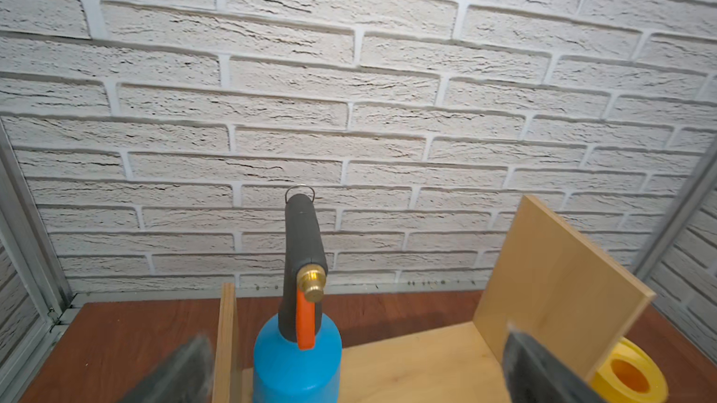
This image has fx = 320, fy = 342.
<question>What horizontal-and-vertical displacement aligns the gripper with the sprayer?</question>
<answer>Left by 4.7 cm; down by 21.7 cm</answer>
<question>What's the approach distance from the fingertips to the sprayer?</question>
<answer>11.1 cm</answer>
